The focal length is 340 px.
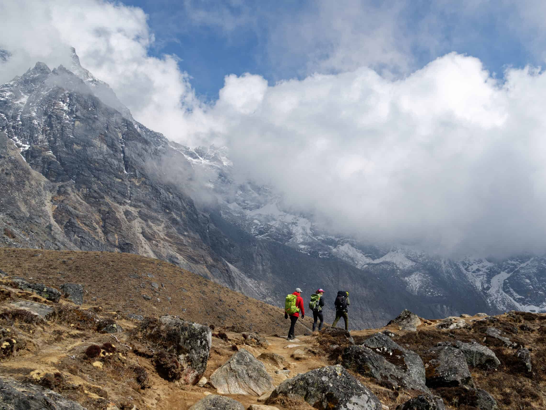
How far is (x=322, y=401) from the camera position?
37.4 feet

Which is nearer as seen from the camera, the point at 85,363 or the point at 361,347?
the point at 85,363

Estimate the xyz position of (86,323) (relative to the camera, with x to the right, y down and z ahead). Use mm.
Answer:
(-8386, 5328, 15273)

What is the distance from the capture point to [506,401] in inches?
632

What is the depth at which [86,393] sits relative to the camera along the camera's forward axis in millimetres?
8866

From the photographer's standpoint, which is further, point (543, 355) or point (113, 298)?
point (113, 298)

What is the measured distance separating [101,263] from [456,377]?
48.9 metres

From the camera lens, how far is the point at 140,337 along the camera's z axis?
14099 millimetres

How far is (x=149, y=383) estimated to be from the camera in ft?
37.0

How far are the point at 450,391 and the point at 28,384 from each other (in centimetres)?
1680

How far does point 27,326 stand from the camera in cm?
1225

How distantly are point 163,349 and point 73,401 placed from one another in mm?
5698

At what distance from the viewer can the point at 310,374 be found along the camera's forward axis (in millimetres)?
12320

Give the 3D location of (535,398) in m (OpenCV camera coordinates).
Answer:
(12.99, 9.61, 16.41)

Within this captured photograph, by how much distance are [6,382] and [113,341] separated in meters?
5.98

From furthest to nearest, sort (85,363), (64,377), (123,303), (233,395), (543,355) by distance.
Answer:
1. (123,303)
2. (543,355)
3. (233,395)
4. (85,363)
5. (64,377)

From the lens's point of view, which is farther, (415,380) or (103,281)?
(103,281)

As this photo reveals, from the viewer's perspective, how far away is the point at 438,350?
2003 cm

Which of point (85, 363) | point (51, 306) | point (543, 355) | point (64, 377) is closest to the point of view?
point (64, 377)

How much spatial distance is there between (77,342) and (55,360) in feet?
9.40

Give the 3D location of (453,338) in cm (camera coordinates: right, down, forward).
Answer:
(1322, 980, 2434)

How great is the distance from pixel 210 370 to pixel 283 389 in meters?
3.93

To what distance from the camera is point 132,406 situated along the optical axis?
30.5 ft
